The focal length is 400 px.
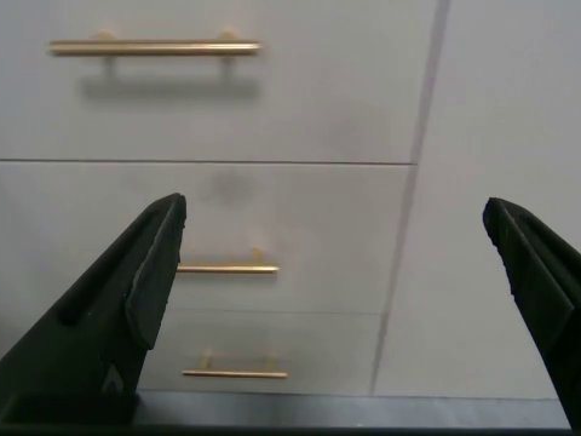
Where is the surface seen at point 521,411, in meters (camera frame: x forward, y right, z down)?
(0.671, 0.407, 0.341)

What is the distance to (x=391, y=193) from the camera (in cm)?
37.1

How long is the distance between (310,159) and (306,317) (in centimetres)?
25.9

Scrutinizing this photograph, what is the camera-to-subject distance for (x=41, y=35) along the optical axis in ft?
0.938

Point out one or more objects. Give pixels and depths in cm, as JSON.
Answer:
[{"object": "drawer fronts", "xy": [323, 218], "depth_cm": 39.8}]

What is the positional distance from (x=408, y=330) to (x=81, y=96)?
0.472 meters

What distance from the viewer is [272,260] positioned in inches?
17.62

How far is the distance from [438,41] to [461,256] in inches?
9.78

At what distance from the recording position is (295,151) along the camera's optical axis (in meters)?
0.344

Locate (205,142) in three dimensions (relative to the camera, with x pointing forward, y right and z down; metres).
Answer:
(0.342, -0.073, -0.065)

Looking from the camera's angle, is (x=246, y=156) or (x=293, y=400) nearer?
(x=246, y=156)

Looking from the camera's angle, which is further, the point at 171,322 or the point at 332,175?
the point at 171,322

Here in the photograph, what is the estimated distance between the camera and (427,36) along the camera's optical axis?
0.268m

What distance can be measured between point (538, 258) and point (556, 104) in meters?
0.273

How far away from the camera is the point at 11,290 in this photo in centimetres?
52.0

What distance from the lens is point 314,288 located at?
1.579 ft

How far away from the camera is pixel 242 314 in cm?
52.9

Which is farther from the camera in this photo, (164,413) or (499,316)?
(164,413)
